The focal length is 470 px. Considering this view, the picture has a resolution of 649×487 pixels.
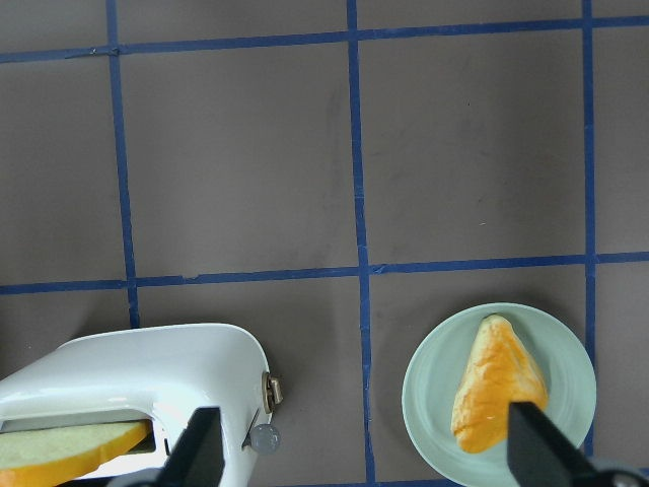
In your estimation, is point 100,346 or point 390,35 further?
point 390,35

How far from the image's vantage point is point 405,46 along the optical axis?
478mm

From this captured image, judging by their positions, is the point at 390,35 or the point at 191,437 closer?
the point at 191,437

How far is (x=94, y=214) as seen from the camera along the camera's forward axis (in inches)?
19.38

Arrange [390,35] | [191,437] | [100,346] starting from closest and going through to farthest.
[191,437] → [100,346] → [390,35]

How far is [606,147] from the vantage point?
1.597 ft

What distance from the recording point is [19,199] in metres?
0.49

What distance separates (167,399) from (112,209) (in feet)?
0.78

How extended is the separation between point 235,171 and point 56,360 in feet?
0.79

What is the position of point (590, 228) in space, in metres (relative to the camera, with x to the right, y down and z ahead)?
(0.275, -0.012, 0.494)

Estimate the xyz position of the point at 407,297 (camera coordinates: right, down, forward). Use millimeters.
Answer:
(82, 61, 501)

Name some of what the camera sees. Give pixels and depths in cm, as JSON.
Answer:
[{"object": "knob", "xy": [266, 438], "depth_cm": 36.6}]

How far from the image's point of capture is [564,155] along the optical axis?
0.49 meters

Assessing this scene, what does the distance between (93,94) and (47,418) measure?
315 millimetres

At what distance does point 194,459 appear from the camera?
0.11 metres

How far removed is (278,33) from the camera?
1.565 feet

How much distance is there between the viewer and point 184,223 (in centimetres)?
49.4

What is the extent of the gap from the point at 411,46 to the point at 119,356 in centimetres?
40.5
